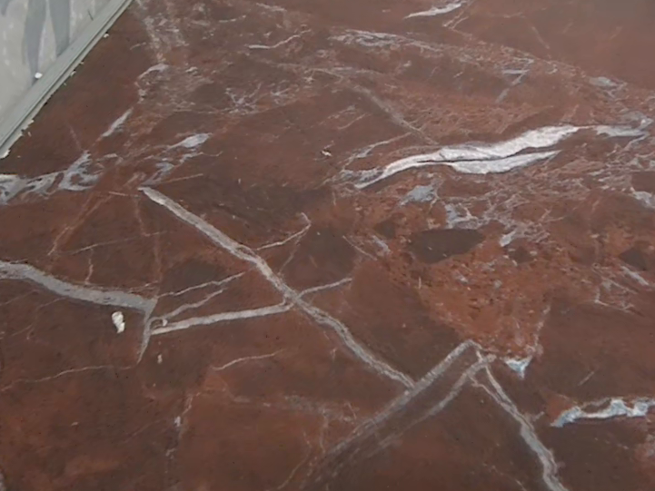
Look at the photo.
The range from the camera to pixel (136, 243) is 24.4 cm.
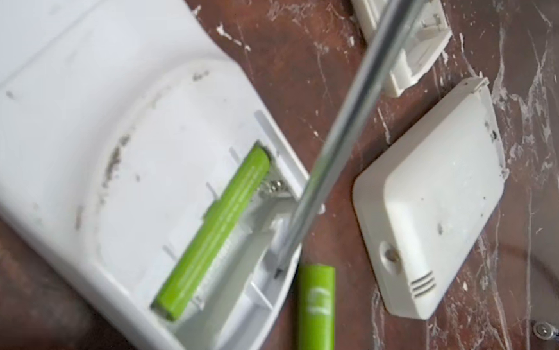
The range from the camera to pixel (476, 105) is 21.4 cm.
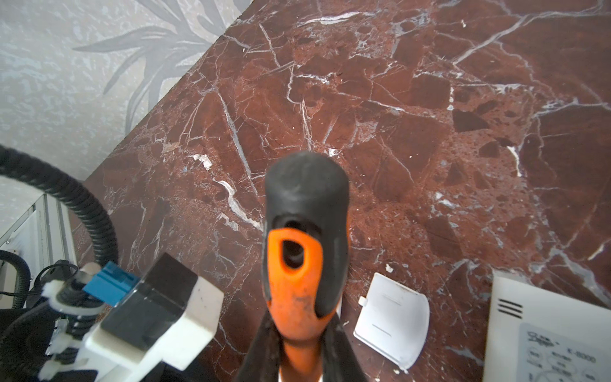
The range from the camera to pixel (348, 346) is 6.8 cm.
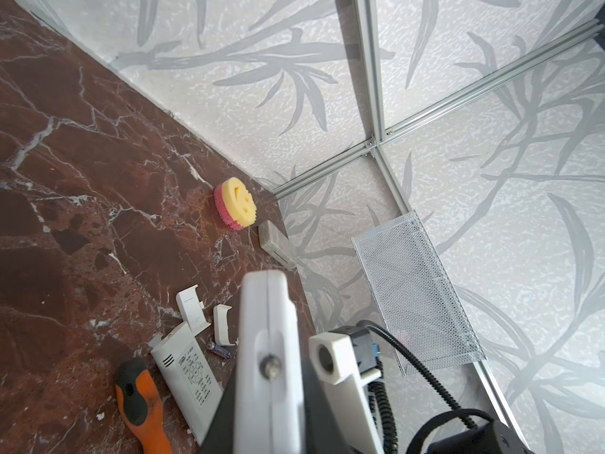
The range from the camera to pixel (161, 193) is 36.5 cm.
